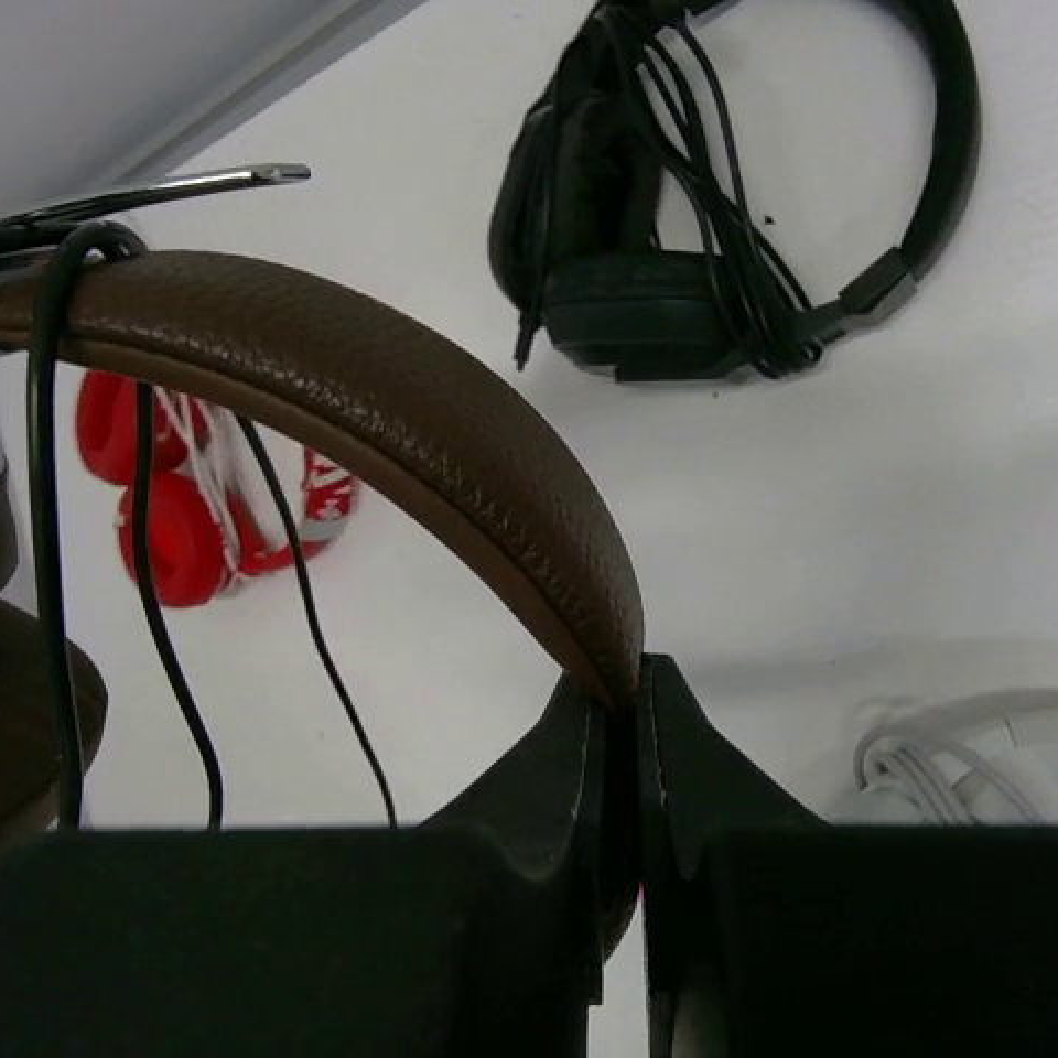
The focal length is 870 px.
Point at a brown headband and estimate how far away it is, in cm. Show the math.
Position in the image: (274, 342)
Endpoints: (118, 263), (638, 591)
Apparent span = √((638 - 118)² + (591 - 263)²) = 615 px
True span ≈ 7.7 cm
Distance = focal length × true span / apparent span = 870 × 7.7 / 615 = 10.9 cm
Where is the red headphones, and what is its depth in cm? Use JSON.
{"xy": [210, 545], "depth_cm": 51.0}
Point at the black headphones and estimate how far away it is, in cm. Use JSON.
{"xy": [631, 307], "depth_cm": 30.9}
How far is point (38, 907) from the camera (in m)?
0.032
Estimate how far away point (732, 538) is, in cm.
38.5
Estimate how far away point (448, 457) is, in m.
0.103
